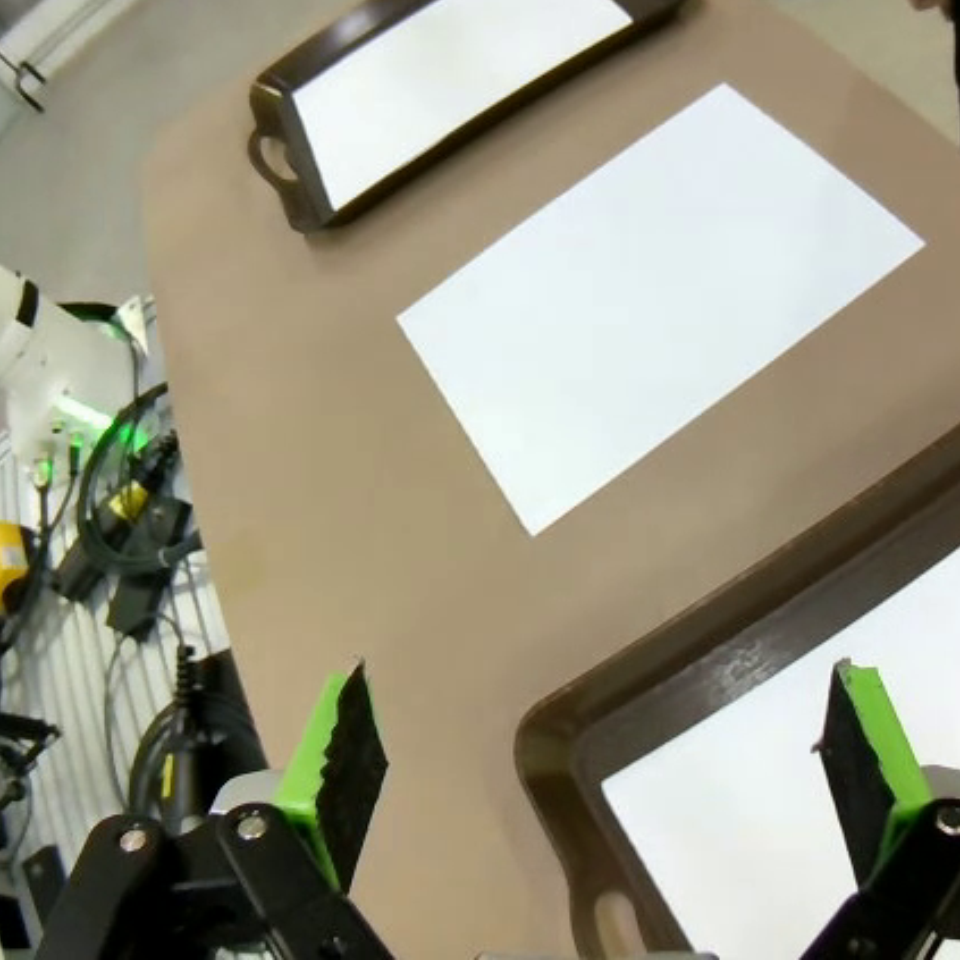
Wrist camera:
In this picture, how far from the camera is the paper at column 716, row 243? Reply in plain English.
The estimated depth of the paper at column 716, row 243 from the camera is 52 centimeters.

